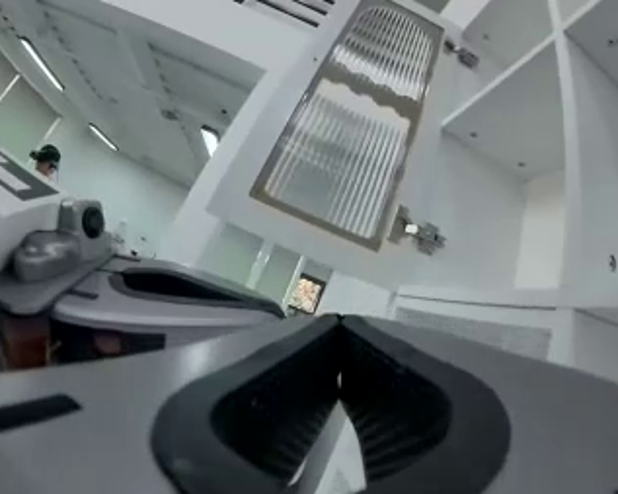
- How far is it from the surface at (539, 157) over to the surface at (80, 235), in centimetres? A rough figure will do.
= 64
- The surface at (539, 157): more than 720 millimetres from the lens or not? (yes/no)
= No
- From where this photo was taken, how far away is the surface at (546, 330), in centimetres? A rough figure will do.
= 19
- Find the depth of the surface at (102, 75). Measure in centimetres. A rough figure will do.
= 292
